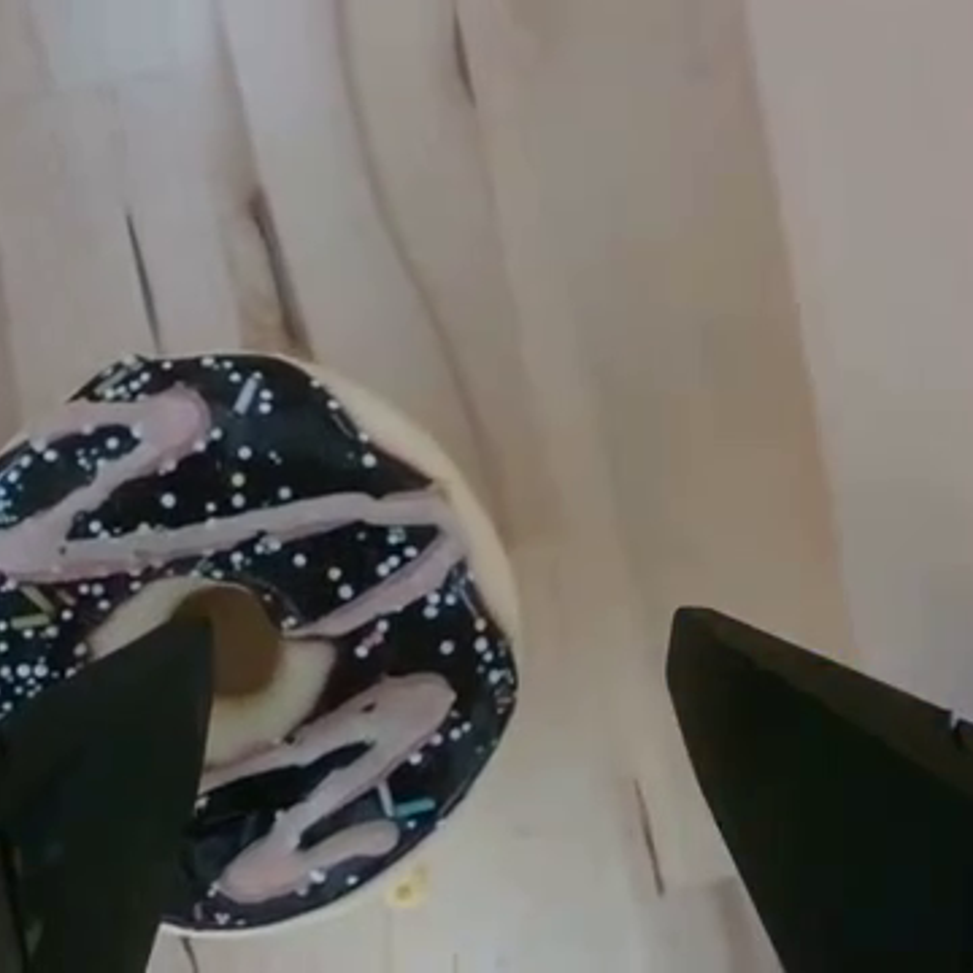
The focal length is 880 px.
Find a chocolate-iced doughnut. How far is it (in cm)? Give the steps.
Location: (225, 477)
Edge pixels: (8, 449), (456, 807)
Size in pixels = sqrt((456 - 8)^2 + (807 - 449)^2) = 573 px
True size ≈ 7.3 cm
Depth = focal length * true size / size in pixels = 880 * 7.3 / 573 = 11.2 cm
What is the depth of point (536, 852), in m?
0.143
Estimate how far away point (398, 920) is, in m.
0.144
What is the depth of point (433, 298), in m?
0.137
